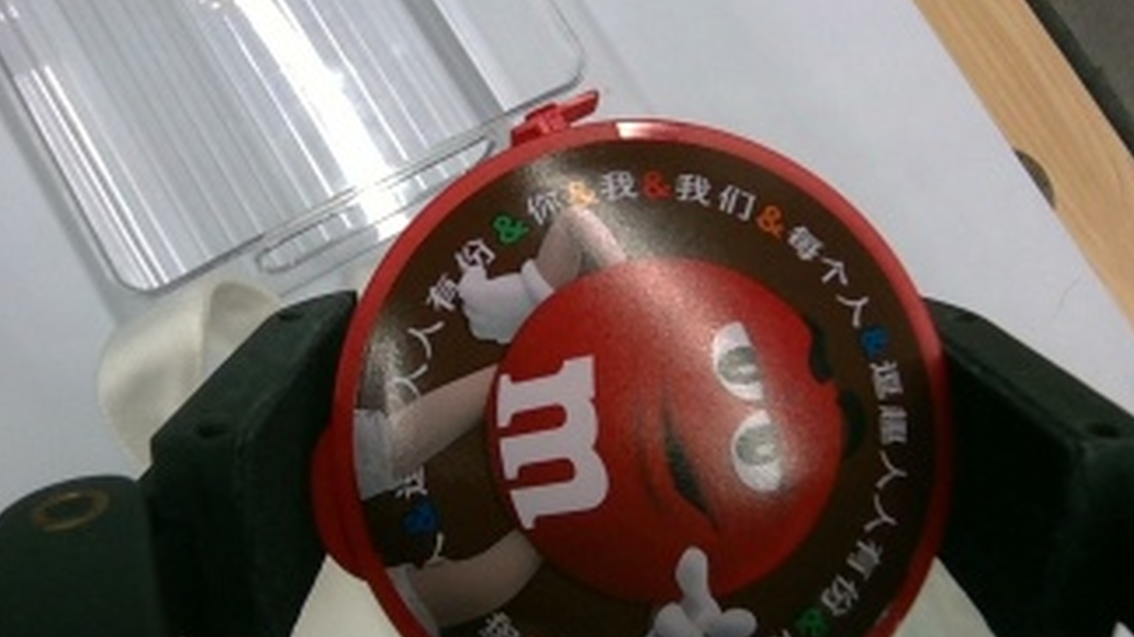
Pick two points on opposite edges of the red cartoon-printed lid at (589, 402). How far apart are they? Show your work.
Actual span ~ 6.1 cm
Edges: (337, 402), (943, 402)
Span in the image = 943 - 337 = 606 px
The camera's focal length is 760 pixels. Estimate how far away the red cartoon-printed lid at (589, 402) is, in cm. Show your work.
Distance = focal length * actual span / span in the image = 760 * 6.1 / 606 = 7.7 cm
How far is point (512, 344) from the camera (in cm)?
7.6
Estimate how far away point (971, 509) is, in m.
0.08
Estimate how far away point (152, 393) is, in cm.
17.7
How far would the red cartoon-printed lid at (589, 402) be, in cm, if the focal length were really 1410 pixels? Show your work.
Distance = focal length * actual span / span in the image = 1410 * 6.1 / 606 = 14.2 cm
